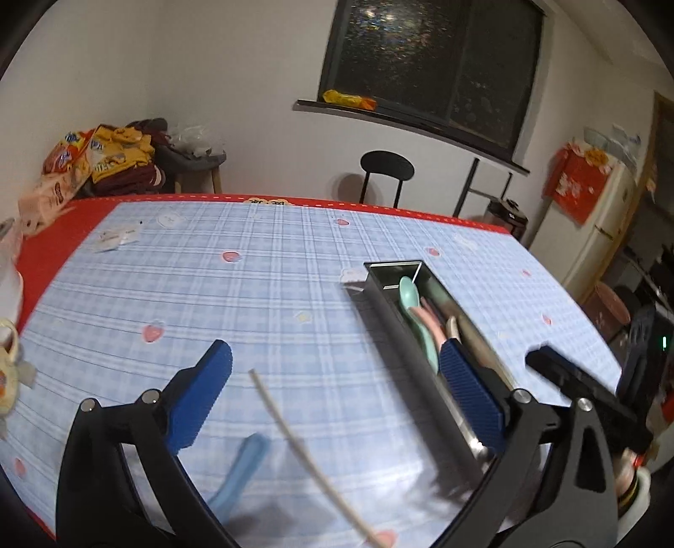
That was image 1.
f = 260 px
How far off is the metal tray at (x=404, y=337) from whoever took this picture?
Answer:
10.1 in
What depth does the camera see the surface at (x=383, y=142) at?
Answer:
46.3 in
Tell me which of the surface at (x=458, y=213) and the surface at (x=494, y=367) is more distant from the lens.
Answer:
the surface at (x=458, y=213)
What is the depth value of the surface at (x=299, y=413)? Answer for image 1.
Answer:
7.9 in
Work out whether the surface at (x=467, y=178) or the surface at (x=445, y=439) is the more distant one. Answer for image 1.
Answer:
the surface at (x=467, y=178)
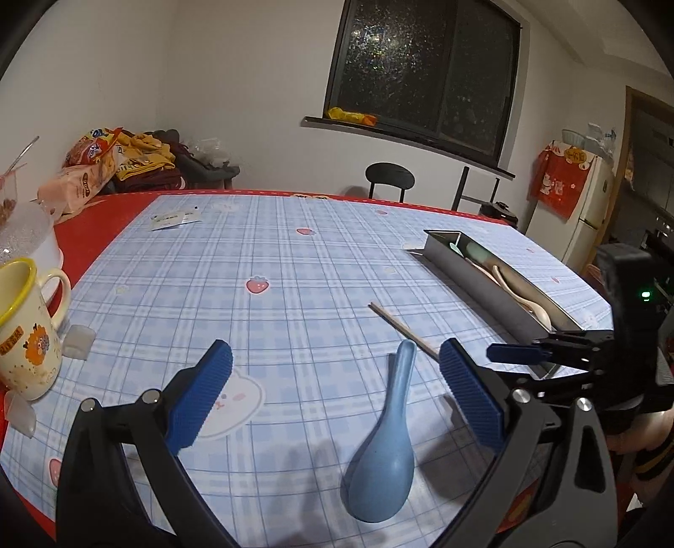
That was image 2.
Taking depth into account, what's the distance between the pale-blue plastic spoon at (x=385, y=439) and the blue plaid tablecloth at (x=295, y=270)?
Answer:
8.6 in
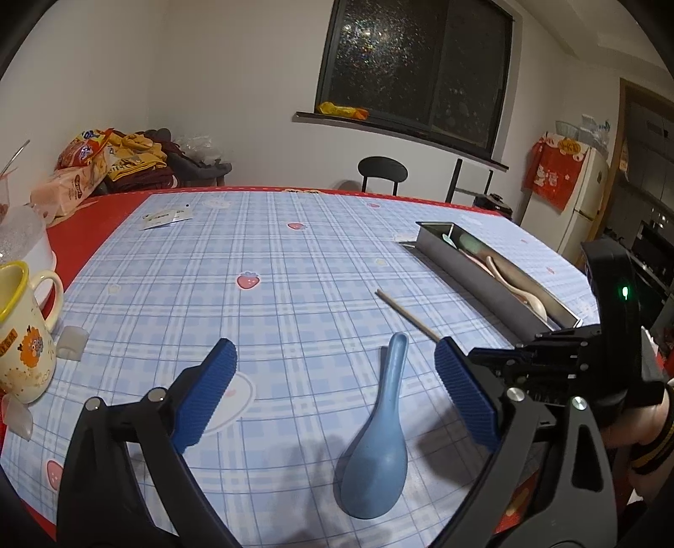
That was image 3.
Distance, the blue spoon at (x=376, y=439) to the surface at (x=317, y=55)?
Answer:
55.4 in
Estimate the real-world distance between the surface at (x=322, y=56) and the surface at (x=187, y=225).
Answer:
45.5 in
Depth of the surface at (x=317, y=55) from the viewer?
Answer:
37.1 in
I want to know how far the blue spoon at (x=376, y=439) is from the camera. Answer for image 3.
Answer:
5.0 in
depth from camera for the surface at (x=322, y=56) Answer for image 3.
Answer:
37.3 in
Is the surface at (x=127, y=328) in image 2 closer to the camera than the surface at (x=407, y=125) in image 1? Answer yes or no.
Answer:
yes
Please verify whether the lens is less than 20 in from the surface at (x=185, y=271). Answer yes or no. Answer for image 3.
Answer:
yes
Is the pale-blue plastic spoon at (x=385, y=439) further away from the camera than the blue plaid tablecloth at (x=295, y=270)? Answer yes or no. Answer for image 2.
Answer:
no
